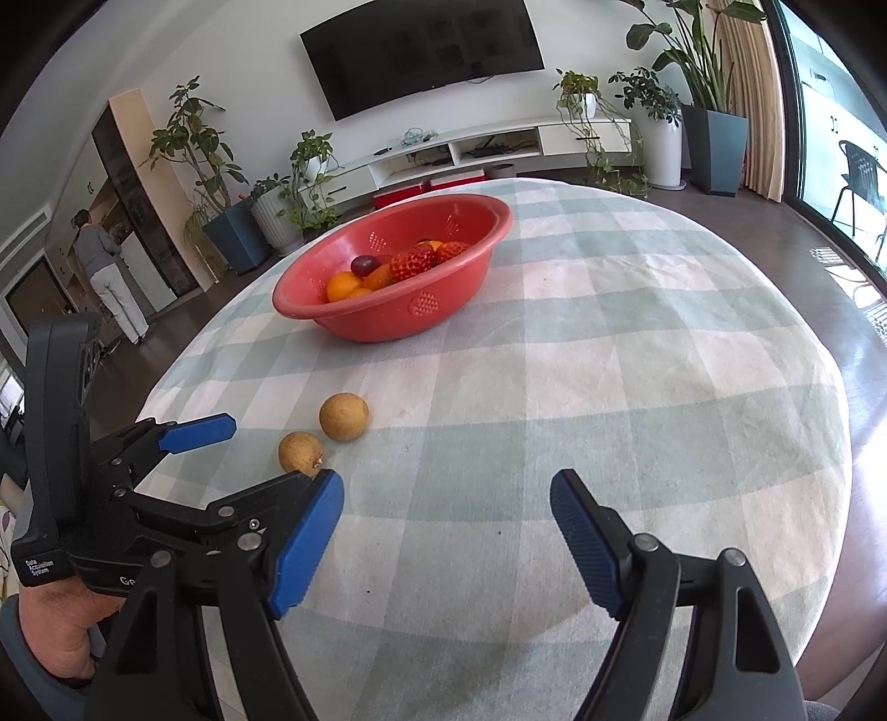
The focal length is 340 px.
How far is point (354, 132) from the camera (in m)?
1.729
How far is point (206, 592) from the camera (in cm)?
5.1
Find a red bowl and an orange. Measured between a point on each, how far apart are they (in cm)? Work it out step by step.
Red bowl: at (404, 309), depth ≈ 20.4 cm
Orange: at (343, 281), depth ≈ 27.4 cm
Gap in the image plane ≈ 7.6 cm
Depth gap = 27.4 - 20.4 = 7.0 cm
Distance = √(gap in the image plane² + depth gap²) = √(7.6² + 7.0²) = 10.3 cm
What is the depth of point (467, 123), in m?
1.668
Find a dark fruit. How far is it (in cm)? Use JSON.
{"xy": [365, 264], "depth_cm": 26.8}
